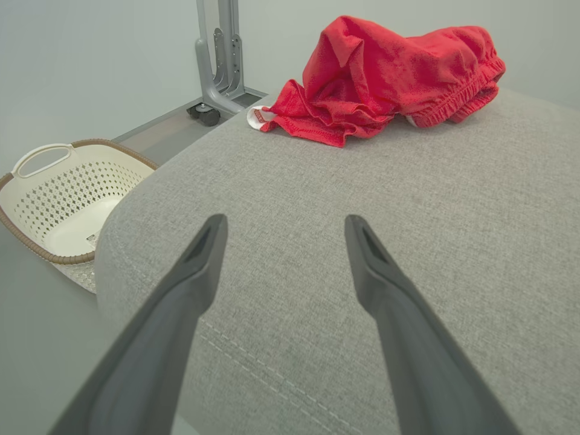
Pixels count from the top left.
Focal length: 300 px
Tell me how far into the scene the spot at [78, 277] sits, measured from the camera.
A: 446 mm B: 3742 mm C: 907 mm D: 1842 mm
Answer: A
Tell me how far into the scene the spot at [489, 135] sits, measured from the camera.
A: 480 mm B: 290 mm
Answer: B
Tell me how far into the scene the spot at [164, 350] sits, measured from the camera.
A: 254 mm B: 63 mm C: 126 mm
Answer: B
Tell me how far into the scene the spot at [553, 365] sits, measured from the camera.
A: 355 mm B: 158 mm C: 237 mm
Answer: B
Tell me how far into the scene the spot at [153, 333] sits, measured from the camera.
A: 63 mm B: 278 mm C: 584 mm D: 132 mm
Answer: A
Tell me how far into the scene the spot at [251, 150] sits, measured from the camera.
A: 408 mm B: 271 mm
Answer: B
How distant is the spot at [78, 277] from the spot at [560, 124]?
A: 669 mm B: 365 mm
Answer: A
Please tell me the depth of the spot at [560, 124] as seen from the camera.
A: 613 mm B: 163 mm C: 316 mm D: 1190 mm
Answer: C
